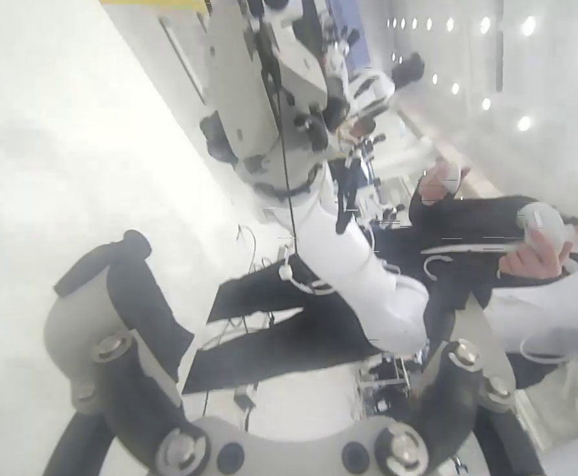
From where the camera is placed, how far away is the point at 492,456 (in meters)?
0.071

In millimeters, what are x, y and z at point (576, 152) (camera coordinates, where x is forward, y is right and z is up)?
(4157, 4248, 1238)

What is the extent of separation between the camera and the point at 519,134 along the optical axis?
483.6cm

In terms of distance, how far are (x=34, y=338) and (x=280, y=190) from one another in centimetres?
24.3

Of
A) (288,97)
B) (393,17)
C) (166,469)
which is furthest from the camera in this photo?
(393,17)

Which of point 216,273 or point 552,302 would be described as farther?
point 216,273

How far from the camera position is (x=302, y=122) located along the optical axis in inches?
6.09

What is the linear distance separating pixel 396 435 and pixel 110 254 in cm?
9.8

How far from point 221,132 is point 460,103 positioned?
692.9cm

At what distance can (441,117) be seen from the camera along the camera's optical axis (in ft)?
18.961

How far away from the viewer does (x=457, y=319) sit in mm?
90

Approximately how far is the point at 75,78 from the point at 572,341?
688 millimetres

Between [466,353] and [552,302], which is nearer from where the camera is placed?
[466,353]

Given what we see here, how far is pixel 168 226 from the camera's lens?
44.6cm

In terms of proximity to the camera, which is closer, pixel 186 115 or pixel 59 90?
pixel 59 90

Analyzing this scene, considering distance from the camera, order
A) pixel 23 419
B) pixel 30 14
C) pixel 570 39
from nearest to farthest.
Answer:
pixel 23 419 < pixel 30 14 < pixel 570 39

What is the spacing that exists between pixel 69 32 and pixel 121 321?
46.9 centimetres

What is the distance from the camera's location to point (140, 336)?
8.4 cm

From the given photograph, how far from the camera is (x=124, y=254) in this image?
0.334 ft

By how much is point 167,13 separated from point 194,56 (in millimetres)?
277

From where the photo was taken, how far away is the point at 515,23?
4309 millimetres

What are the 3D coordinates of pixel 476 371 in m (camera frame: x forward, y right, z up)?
(0.073, 0.050, -0.035)

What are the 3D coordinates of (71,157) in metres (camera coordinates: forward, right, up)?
(0.337, -0.240, 0.087)
